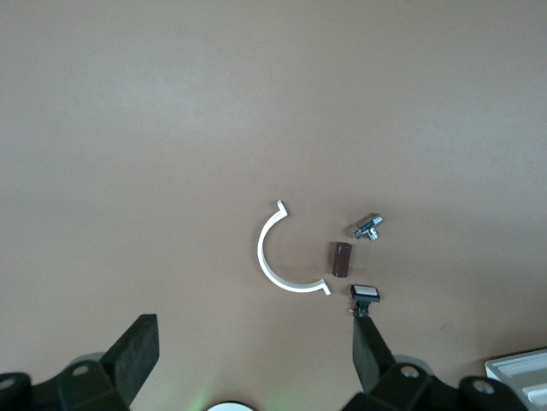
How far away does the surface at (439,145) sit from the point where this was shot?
23.2 inches
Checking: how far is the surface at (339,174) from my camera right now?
23.8 inches
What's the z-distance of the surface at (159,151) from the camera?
23.8 inches
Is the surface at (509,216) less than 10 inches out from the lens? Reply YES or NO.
NO
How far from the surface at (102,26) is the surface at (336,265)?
23.2 inches
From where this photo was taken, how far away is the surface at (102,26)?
22.4 inches
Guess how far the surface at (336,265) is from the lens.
24.2 inches
